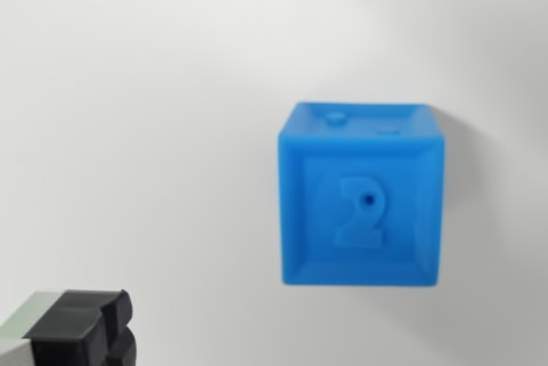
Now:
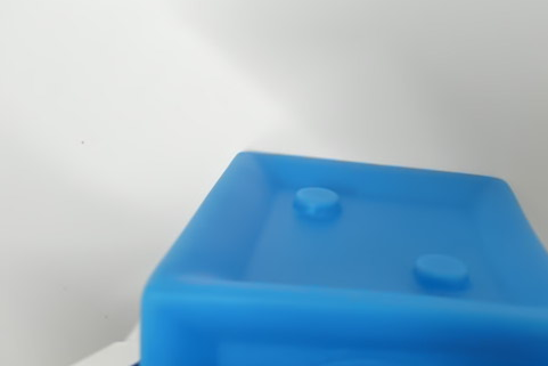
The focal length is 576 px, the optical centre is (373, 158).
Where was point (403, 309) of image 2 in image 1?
[371, 136]
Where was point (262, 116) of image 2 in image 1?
[306, 79]
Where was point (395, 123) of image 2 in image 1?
[370, 77]
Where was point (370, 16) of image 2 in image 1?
[353, 27]
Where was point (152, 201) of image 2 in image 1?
[256, 126]
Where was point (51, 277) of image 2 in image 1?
[209, 169]
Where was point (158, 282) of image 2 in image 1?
[280, 133]
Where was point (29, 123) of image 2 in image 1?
[197, 92]
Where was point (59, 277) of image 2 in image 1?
[213, 169]
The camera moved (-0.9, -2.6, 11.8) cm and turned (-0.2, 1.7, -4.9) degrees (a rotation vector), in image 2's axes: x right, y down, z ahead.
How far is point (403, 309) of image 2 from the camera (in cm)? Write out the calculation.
Same point in image 1: (371, 136)
Lens distortion: small
With the camera's turn undone = (371, 136) rotated by (0.2, -1.7, 4.9) degrees = (356, 133)
Disparity in y = 133 - 309 = -176 px
Pixels from centre = 133 - 158 = -25 px
Depth = (focal length * move down - pixels from centre * move ahead) / disparity = (576 * (-2.6) - (-25) * 11.8) / (-176) = (-1497.6 - (-295)) / (-176) = -1202.6 / (-176) = 6.8 cm
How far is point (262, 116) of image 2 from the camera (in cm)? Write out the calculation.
Same point in image 1: (306, 79)
Lens distortion: small
With the camera's turn undone = (306, 79) rotated by (0.2, -1.7, 4.9) degrees = (296, 70)
Disparity in y = 70 - 116 = -46 px
Pixels from centre = 70 - 158 = -88 px
Depth = (focal length * move down - pixels from centre * move ahead) / disparity = (576 * (-2.6) - (-88) * 11.8) / (-46) = (-1497.6 - (-1038.4)) / (-46) = -459.2 / (-46) = 10.0 cm
